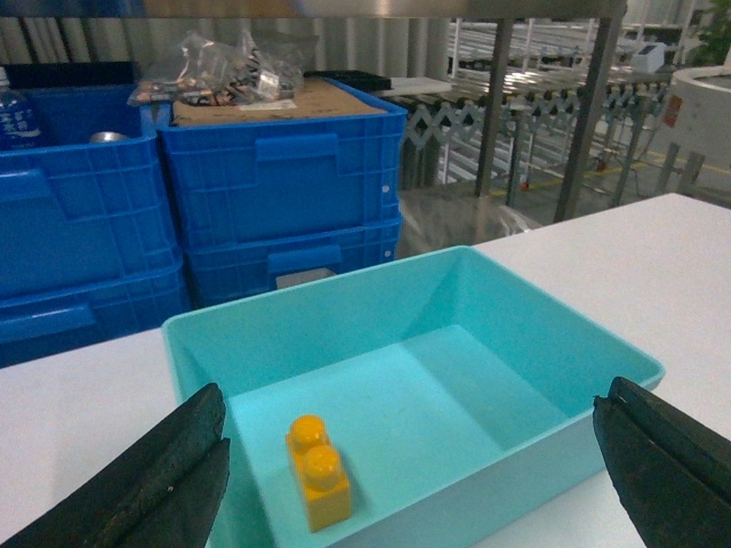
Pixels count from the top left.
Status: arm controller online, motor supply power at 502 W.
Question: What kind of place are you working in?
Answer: It looks like an industrial or warehouse-style workspace with a white work surface.

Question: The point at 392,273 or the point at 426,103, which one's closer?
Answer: the point at 392,273

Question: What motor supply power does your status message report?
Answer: The motor supply power is reported as 502 W.

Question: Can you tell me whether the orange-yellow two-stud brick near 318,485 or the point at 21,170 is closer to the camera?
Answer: the orange-yellow two-stud brick near 318,485

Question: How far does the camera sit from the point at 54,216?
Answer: 0.476 m

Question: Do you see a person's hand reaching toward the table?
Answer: No, there isn't one.

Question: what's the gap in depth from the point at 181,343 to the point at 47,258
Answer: 0.111 m

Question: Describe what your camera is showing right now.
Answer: A teal open bin with an orange-yellow two-stud brick inside sits between two dark gripper fingers, with blue plastic crates and a roller conveyor behind it.

